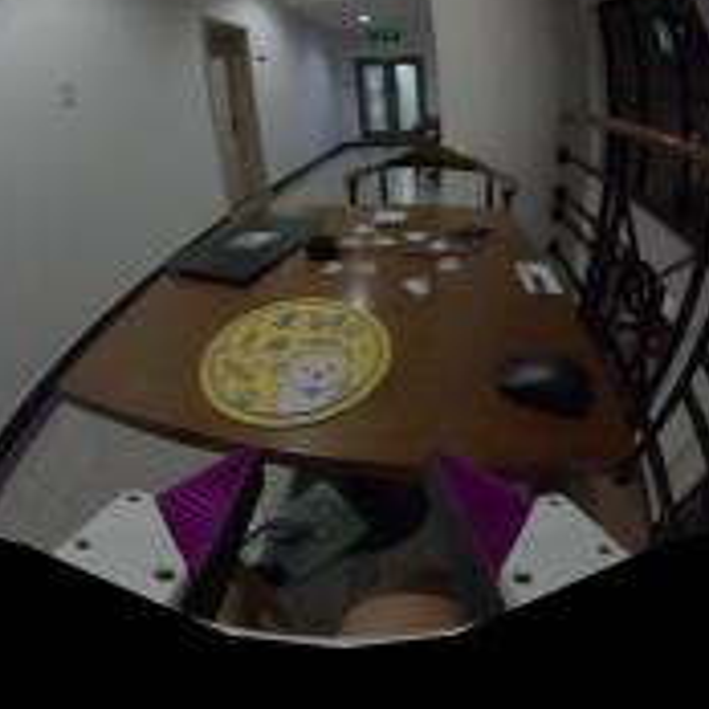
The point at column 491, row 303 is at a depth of 18.3 inches.
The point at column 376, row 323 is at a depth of 17.5 inches.
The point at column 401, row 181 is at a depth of 166.3 inches.
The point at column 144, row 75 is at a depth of 57.0 inches.
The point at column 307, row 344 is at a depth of 16.6 inches.
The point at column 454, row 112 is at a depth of 55.9 inches.
